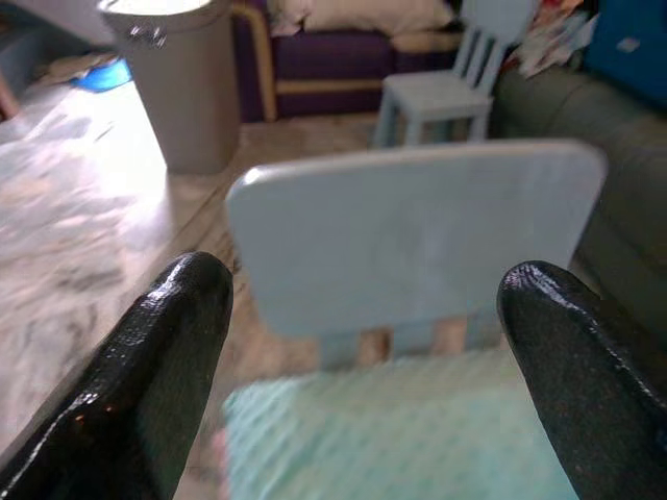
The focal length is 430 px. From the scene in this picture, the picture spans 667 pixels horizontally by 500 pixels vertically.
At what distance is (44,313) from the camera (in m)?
1.09

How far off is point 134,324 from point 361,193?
0.33m

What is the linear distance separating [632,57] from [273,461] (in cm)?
109.9

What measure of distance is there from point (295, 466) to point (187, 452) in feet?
1.05

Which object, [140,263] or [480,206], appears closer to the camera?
[480,206]

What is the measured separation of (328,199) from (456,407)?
8.95 inches

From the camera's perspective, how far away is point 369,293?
0.44 m

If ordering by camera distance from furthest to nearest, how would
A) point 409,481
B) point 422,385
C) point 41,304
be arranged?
1. point 41,304
2. point 422,385
3. point 409,481

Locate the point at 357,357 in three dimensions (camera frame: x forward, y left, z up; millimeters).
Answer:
(493, -25, -125)

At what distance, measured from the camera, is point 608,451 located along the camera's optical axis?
0.07 metres

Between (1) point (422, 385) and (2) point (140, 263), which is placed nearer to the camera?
(1) point (422, 385)

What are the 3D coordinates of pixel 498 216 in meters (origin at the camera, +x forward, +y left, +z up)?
(0.417, -0.160, 0.034)

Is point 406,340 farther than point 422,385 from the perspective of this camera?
Yes

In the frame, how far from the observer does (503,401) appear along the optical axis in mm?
399

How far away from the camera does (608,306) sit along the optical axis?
0.251 feet

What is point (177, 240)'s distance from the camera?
1.29 meters

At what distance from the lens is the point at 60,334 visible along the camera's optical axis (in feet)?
3.41

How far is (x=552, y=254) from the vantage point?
454mm

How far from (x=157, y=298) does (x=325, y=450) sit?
0.34 metres

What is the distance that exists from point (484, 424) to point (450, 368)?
71mm

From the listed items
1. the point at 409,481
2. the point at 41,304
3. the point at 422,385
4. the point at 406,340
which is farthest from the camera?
the point at 41,304

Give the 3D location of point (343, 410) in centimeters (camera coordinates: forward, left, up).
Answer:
(40.0, -0.7, -15.2)

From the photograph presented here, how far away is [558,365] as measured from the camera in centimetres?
8.0
